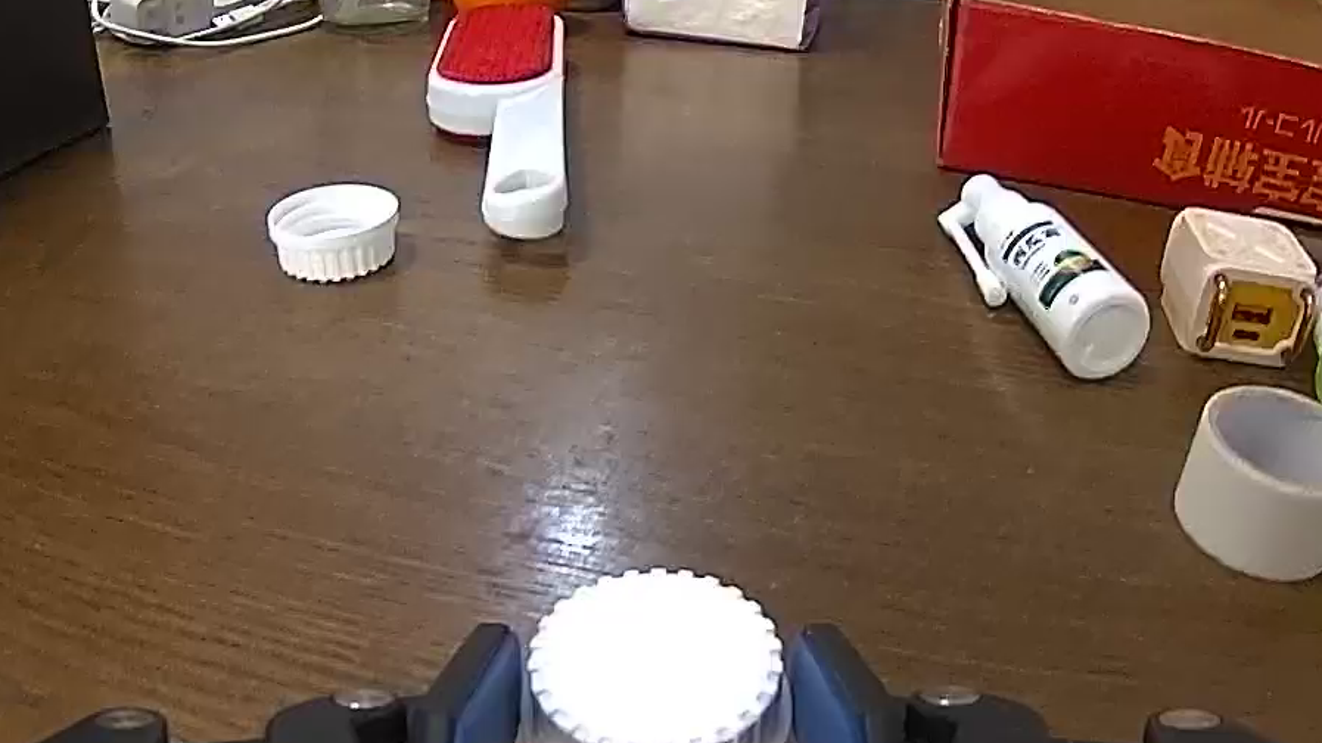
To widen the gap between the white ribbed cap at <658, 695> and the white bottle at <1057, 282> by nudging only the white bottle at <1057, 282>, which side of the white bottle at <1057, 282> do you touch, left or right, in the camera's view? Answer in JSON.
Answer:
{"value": "left"}
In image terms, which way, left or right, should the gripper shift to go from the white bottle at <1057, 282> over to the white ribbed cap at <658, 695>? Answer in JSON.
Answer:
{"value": "left"}
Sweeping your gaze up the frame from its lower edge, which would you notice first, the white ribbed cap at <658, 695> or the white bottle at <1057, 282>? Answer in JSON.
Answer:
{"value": "the white ribbed cap"}
